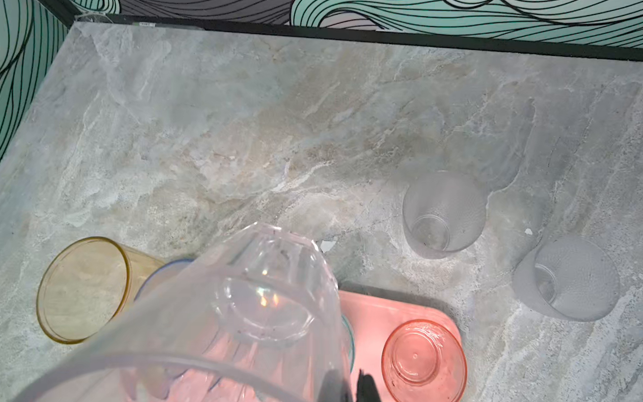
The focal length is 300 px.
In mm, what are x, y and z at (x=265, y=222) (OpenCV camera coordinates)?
(-73, 28, 417)

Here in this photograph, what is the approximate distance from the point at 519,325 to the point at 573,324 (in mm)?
58

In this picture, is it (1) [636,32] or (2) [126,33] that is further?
(2) [126,33]

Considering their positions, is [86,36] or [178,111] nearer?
[178,111]

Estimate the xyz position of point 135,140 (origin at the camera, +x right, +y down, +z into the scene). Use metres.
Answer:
(-0.287, -0.086, 0.499)

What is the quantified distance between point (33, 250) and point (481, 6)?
72.6cm

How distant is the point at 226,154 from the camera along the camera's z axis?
1.520 ft

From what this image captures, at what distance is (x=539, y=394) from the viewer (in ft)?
0.976

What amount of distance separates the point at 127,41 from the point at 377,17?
439mm

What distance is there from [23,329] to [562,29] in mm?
851

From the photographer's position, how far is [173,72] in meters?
0.534

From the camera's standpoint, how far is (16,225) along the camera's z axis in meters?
0.481

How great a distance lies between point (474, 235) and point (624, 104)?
0.900 ft

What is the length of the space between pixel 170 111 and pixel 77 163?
160 mm

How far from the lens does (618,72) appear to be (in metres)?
0.404

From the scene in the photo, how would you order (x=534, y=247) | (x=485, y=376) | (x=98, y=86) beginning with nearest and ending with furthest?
(x=485, y=376), (x=534, y=247), (x=98, y=86)

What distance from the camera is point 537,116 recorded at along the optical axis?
40.3cm

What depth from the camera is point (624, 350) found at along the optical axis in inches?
11.68

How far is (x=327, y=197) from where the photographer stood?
414 mm

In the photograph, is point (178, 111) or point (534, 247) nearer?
point (534, 247)

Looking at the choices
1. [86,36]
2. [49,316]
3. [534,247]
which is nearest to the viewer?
[49,316]

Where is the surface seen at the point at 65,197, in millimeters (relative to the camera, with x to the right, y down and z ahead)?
(-382, -3, 483)

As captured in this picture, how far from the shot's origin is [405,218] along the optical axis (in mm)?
381
